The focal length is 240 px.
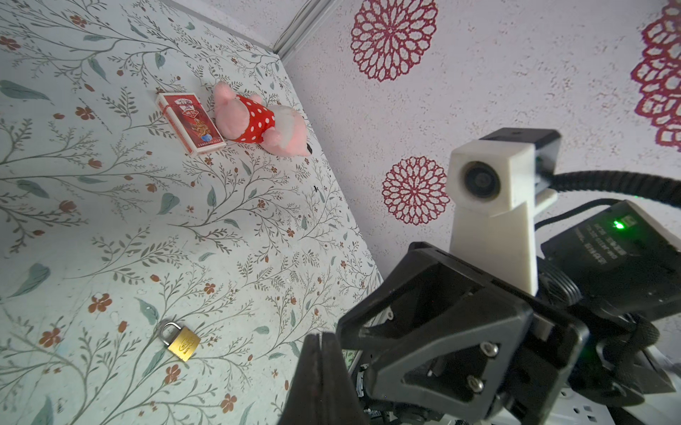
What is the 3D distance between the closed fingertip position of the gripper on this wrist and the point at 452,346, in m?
0.068

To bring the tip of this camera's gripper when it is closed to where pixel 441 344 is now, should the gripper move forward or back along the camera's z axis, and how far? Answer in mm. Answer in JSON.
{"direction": "forward", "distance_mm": 18}

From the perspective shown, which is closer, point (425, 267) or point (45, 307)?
point (425, 267)

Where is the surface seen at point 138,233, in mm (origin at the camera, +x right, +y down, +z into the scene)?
(-205, 24, 269)

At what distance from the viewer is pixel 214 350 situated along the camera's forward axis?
0.927 ft

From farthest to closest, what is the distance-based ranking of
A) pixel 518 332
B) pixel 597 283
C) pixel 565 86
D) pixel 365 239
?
pixel 365 239 → pixel 565 86 → pixel 597 283 → pixel 518 332

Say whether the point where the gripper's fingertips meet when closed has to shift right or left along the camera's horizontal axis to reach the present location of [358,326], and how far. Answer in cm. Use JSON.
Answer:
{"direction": "right", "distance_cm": 2.2}

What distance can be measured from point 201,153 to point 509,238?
0.379 m

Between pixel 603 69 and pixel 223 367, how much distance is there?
2.446ft

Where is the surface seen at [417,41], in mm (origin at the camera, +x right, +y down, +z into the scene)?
(228, -368, 552)

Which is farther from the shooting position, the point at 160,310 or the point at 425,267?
the point at 160,310

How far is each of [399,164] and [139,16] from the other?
585 mm

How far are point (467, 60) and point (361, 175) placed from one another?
0.340 m

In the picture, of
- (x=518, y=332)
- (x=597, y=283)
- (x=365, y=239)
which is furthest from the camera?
(x=365, y=239)

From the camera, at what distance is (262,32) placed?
0.653m

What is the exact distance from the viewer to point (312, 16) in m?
0.645

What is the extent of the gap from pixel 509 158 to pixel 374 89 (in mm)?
587

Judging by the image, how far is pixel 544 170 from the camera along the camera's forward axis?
119 millimetres

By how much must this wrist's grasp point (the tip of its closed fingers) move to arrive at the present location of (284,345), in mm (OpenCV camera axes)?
(-53, 137, 261)

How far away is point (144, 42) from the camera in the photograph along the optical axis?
0.369 metres

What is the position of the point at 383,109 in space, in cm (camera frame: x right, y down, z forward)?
(16.7, -25.0, 62.5)

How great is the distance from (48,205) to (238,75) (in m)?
0.403

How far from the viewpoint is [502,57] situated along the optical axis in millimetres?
483

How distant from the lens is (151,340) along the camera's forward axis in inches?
9.60

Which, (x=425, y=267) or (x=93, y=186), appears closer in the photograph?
(x=425, y=267)

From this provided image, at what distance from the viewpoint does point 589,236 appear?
6.21 inches

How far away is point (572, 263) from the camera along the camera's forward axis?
0.160m
